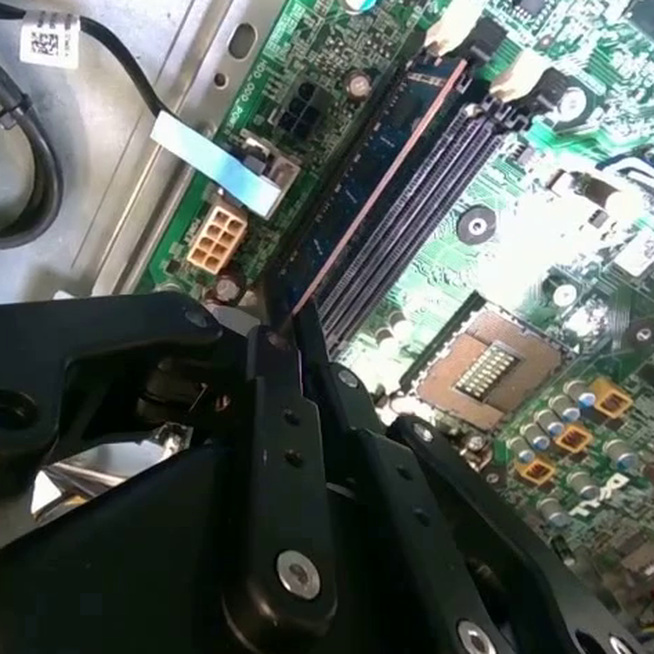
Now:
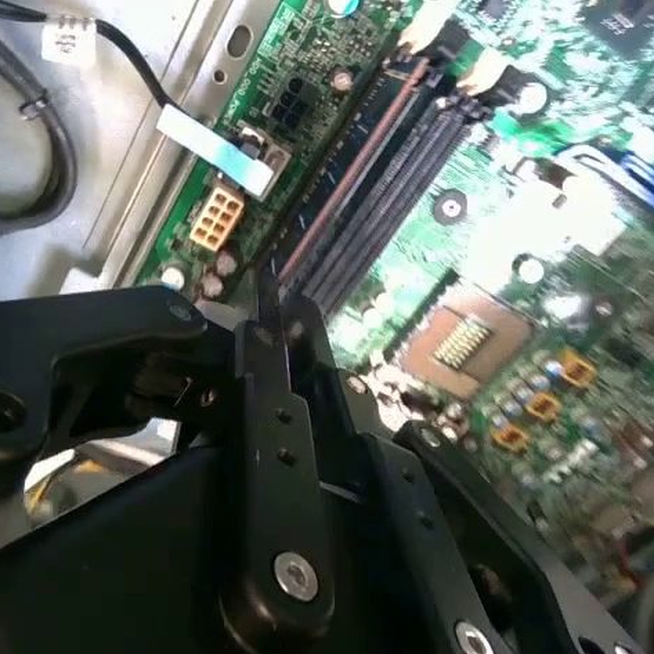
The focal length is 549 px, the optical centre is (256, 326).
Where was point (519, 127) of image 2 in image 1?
[555, 137]
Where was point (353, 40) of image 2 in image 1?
[371, 40]
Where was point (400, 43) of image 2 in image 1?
[426, 43]
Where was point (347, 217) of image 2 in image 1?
[363, 237]
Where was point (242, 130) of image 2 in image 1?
[246, 141]
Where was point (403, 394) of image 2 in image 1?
hidden
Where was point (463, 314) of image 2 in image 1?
[488, 340]
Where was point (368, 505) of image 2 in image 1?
on the gripper
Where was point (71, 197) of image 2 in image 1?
[57, 212]
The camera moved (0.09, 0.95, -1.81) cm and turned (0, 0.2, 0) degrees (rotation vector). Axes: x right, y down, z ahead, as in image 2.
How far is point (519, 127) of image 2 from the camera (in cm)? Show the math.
In image 1: (555, 137)
Lens distortion: small
Corrected for the turn = (555, 137) rotated by (0, -0.2, 0) degrees = (553, 137)
Shift in x = 553 - 519 = 34 px
Pixels from centre = 553 - 256 = 297 px
Depth = (focal length * move right - pixels from centre * move ahead) / shift = (549 * 0.09 - 297 * (-1.81)) / 34 = (49.41 - (-537.57)) / 34 = 586.98 / 34 = 17.3 cm
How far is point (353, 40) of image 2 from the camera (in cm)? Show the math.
In image 1: (371, 40)
Lens distortion: small
Corrected for the turn = (371, 40) rotated by (0, -0.2, 0) degrees = (369, 40)
Shift in x = 369 - 353 = 16 px
Pixels from centre = 369 - 256 = 113 px
Depth = (focal length * move right - pixels from centre * move ahead) / shift = (549 * 0.09 - 113 * (-1.81)) / 16 = (49.41 - (-204.53)) / 16 = 253.94 / 16 = 15.9 cm
